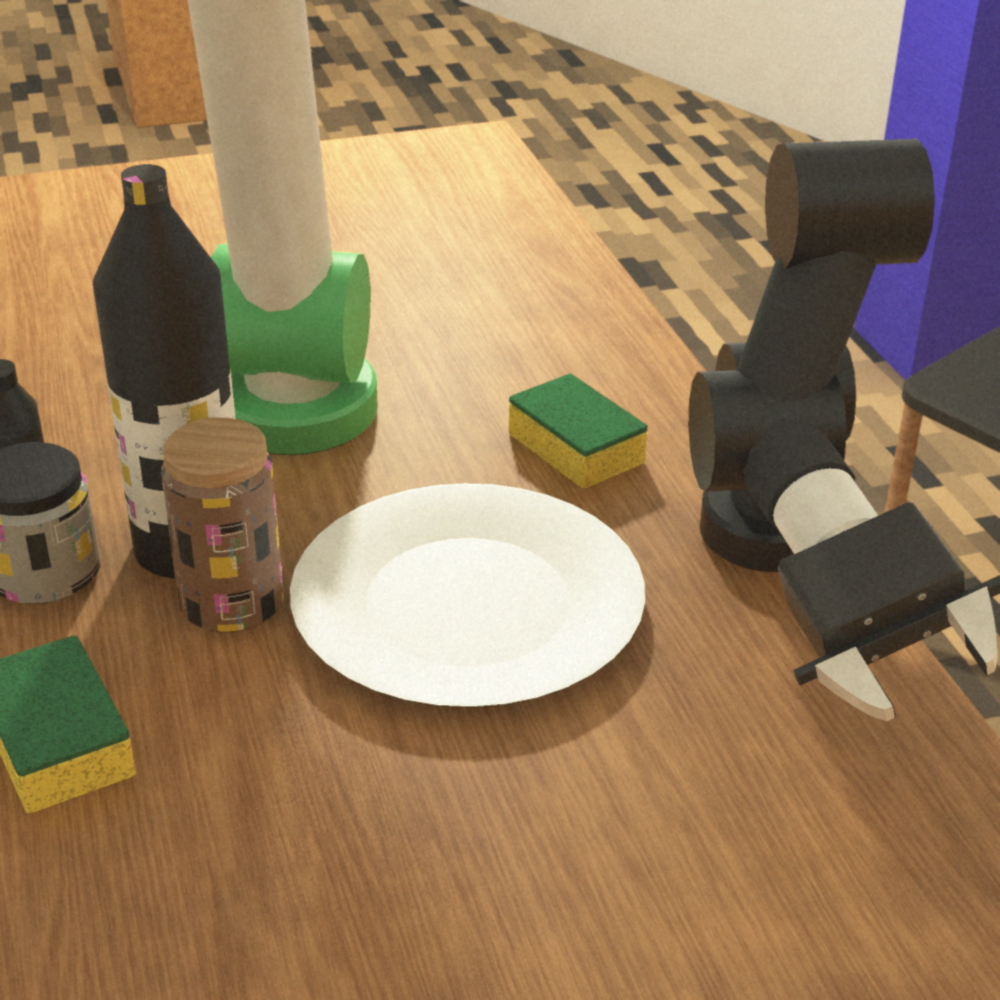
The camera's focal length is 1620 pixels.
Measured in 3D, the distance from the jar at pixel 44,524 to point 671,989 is 550 mm.
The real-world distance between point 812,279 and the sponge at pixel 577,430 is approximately 351 mm.
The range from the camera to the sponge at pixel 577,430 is 1329 mm.
